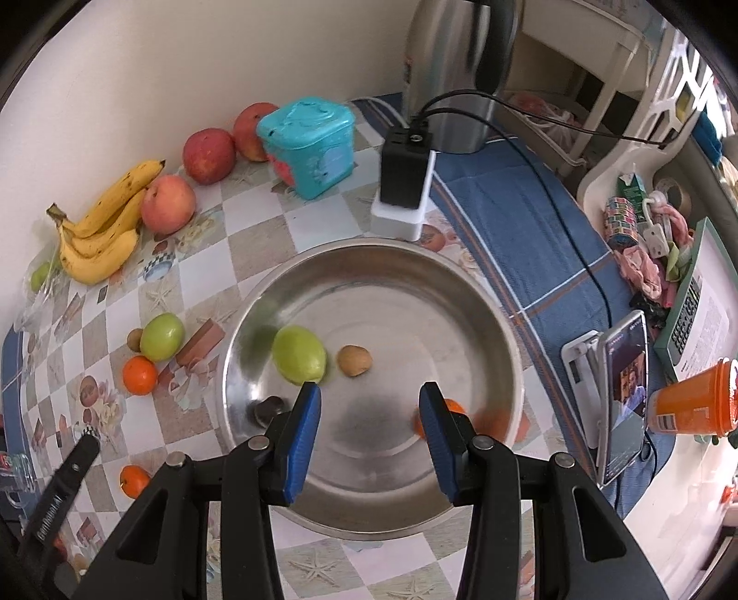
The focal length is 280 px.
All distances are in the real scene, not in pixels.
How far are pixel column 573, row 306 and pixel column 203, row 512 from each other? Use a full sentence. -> Pixel column 203, row 512 lies at a distance from pixel column 573, row 306 of about 0.328 m.
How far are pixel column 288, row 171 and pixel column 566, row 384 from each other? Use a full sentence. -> Pixel column 566, row 384 lies at a distance from pixel column 288, row 171 of about 0.339 m.
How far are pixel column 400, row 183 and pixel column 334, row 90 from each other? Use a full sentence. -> Pixel column 334, row 90 lies at a distance from pixel column 400, row 183 of about 0.274 m.
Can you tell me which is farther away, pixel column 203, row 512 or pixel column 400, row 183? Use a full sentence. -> Out of pixel column 203, row 512 and pixel column 400, row 183, the one further from the camera is pixel column 400, row 183.
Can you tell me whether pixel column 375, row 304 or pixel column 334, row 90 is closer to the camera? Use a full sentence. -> Of pixel column 375, row 304 and pixel column 334, row 90, nearest the camera position is pixel column 375, row 304.
